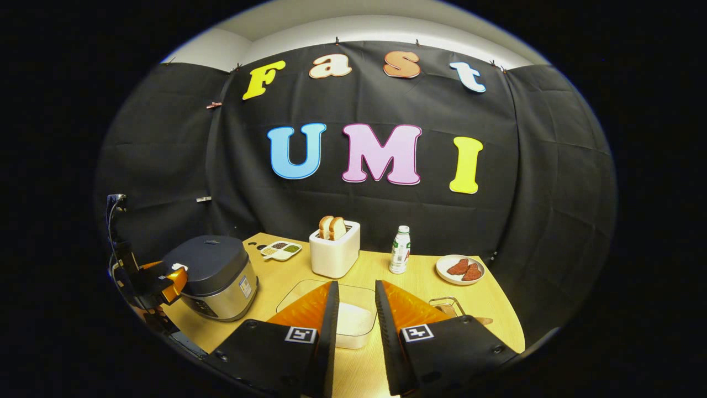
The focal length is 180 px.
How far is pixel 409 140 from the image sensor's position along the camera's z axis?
2.446 feet

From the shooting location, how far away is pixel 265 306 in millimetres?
365

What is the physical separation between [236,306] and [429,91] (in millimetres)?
1208

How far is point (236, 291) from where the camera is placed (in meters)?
0.28

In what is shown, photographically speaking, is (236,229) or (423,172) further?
(236,229)

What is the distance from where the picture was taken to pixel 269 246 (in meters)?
0.72

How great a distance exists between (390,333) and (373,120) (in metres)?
0.86

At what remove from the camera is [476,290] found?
414 mm

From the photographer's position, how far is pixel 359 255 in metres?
0.73

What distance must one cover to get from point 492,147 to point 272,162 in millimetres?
1166

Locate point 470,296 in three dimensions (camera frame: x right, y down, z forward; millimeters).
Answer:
(371, 333, 396)

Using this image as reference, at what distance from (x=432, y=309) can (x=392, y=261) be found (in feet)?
1.77

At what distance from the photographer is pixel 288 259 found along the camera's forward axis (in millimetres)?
652

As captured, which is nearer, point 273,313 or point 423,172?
point 273,313

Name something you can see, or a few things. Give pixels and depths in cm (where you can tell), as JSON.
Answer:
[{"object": "toaster", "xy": [334, 251], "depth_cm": 52.6}, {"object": "clear rice container", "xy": [353, 320]}, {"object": "plate", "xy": [460, 269], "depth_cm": 54.2}, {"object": "bottle", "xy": [401, 250], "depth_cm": 56.4}]

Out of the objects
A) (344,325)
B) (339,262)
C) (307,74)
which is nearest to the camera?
(344,325)

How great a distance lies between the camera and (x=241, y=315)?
27.5 cm

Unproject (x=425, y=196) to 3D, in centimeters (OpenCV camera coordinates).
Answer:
(33.3, -3.6, 78.2)
